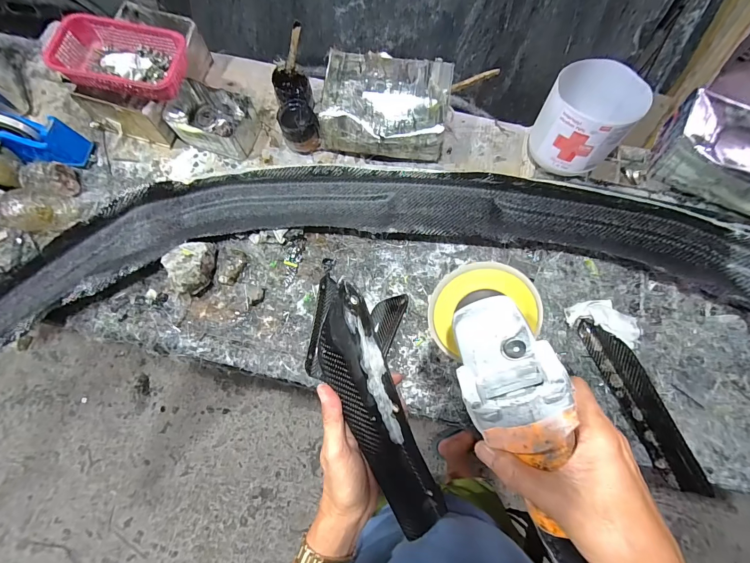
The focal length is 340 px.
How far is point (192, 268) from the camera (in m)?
0.589
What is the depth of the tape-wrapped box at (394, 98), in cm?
67.6
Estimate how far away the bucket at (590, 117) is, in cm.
62.8
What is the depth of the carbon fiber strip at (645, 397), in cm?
54.9
